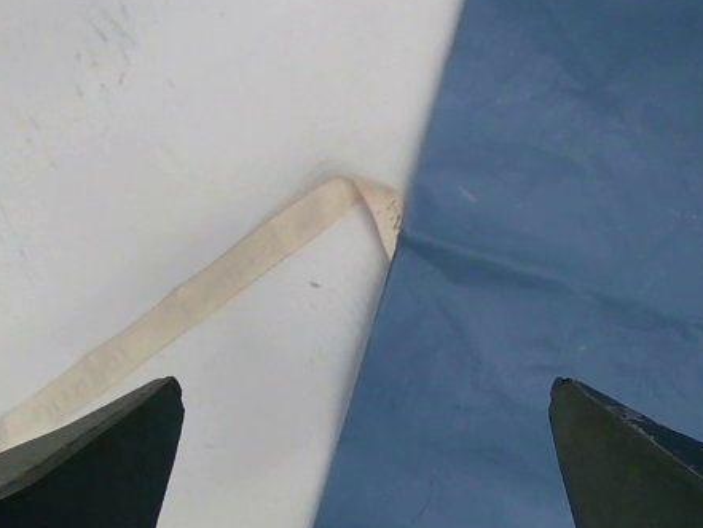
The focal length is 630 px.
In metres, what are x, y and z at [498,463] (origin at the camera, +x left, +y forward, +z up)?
(-0.093, 0.374, -0.125)

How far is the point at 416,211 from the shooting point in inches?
14.69

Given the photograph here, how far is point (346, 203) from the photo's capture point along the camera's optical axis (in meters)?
0.379

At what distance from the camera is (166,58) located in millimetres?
390

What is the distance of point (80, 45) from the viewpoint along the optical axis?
395mm

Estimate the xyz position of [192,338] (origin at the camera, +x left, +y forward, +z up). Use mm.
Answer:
(99, 393, -48)

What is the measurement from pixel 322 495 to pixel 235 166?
214 millimetres

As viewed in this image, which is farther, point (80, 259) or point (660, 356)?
point (80, 259)

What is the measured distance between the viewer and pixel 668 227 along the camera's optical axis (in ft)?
1.176

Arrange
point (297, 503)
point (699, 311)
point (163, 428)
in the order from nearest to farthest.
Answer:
point (163, 428) < point (699, 311) < point (297, 503)

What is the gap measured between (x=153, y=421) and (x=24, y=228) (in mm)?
322

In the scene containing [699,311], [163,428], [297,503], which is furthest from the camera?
[297,503]

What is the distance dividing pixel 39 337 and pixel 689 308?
0.408 metres

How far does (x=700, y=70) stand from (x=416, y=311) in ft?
0.699

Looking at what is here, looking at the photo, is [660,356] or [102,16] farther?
[102,16]

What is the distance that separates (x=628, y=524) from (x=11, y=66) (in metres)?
0.431

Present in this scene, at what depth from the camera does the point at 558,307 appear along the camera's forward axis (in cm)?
36.7

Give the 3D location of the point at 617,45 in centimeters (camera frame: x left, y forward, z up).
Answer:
(-15.3, 35.6, 12.4)

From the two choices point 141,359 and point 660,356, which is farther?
point 141,359

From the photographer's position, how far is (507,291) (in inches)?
14.55

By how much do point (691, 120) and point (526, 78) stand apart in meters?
0.097

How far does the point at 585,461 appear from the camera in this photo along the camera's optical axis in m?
0.118

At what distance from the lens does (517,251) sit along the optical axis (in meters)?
0.368
